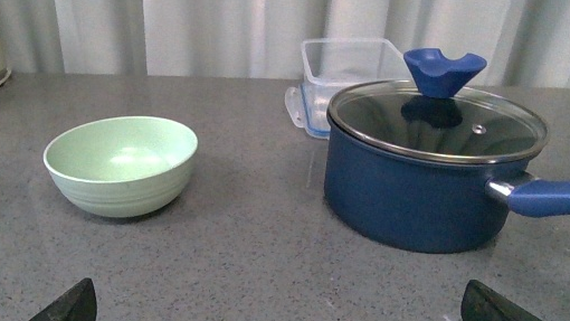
Question: What lateral offset separates the navy saucepan from the gripper's fingertips?
1) right by 0.129 metres 2) left by 0.129 metres
Answer: 1

Question: Checking alignment with the blue knob: does the arm go left or right?
1) right 2) left
Answer: 1

Question: How far is the navy saucepan from me, looking through this camera?
1) 0.667 metres 2) 0.322 metres
Answer: 2

Question: Is the blue knob still farther away than 0.5 metres along the line the tool tip is pointing?
1) Yes 2) No
Answer: 2

